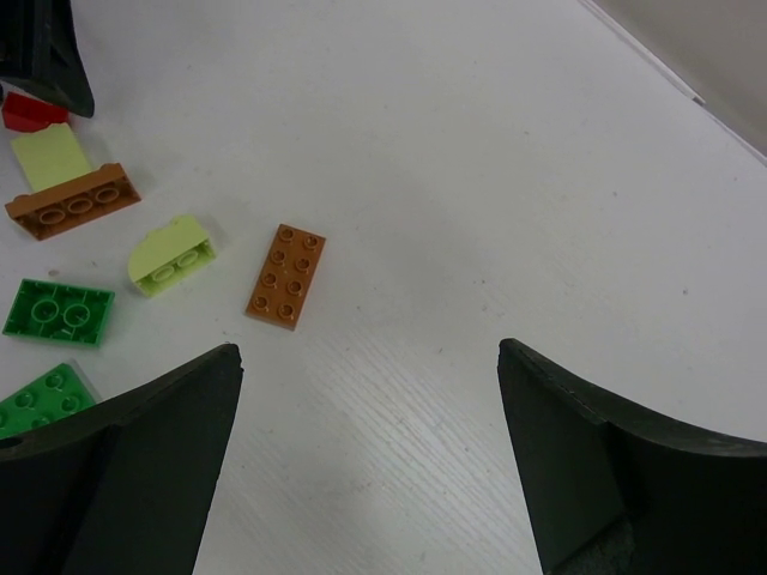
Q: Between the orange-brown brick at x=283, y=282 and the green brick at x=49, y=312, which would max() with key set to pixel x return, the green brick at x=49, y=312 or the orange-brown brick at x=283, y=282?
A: The orange-brown brick.
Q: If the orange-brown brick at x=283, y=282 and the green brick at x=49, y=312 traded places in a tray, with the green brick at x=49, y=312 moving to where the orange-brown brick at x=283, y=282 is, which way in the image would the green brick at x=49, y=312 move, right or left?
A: Right.
